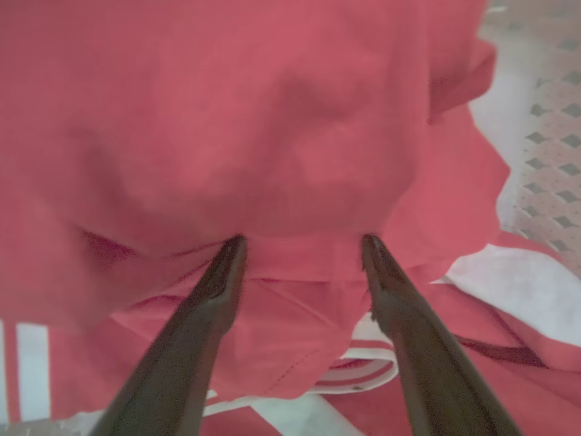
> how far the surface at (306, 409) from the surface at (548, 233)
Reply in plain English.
Just about 147 millimeters.
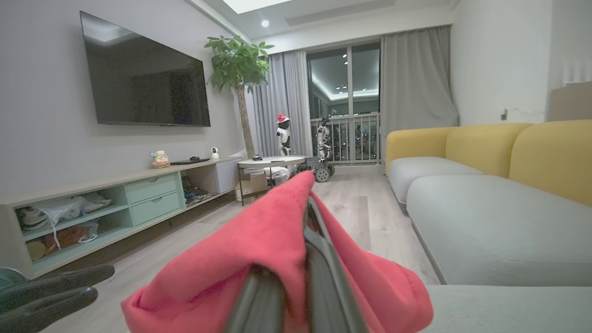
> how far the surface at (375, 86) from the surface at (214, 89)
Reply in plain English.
Just about 2477 millimeters.
